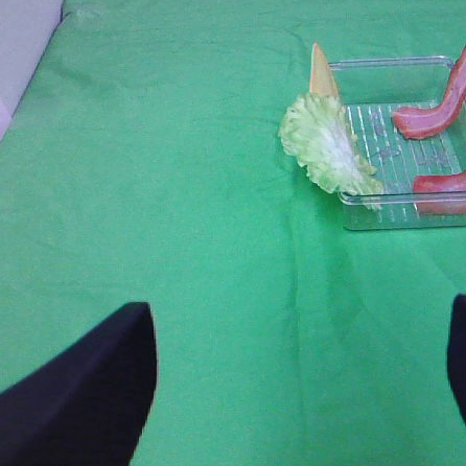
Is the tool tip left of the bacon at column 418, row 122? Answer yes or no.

yes

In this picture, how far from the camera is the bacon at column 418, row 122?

53.0cm

